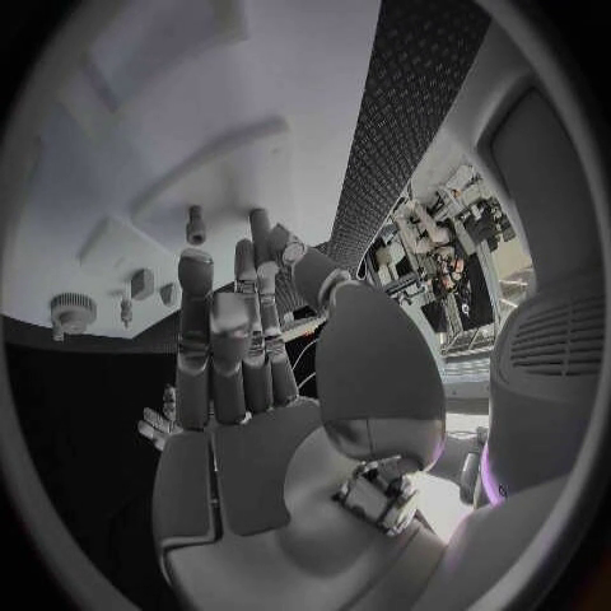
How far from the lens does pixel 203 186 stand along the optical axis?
0.281 feet

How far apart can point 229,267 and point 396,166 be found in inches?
8.26

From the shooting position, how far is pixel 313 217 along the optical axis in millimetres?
174

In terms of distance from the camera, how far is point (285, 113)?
0.07 meters

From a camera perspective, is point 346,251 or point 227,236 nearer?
point 227,236

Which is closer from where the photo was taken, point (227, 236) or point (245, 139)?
point (245, 139)

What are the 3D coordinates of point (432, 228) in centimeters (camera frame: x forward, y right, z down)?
(160.7, 156.0, -72.7)

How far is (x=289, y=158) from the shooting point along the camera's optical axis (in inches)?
3.90

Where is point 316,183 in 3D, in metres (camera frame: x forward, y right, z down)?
(0.131, 0.013, -0.082)

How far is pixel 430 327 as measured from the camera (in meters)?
2.40

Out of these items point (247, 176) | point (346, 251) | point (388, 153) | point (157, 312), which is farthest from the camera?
point (346, 251)

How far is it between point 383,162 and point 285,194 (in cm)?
10.2

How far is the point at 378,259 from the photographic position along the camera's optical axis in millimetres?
1172

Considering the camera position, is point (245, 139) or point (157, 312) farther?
point (157, 312)

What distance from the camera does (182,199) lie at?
0.09m

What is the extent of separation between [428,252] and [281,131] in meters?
2.68

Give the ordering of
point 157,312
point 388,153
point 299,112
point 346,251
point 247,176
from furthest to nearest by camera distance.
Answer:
1. point 346,251
2. point 157,312
3. point 388,153
4. point 247,176
5. point 299,112

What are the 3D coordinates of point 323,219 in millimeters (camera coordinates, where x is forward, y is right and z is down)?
(186, 26, -78)

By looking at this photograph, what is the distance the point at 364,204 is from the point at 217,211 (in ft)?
0.56

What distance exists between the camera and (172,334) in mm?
313

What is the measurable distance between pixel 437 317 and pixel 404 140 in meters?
2.90

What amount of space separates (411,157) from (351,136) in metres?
0.09

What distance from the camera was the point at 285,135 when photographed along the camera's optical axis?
8.3 centimetres
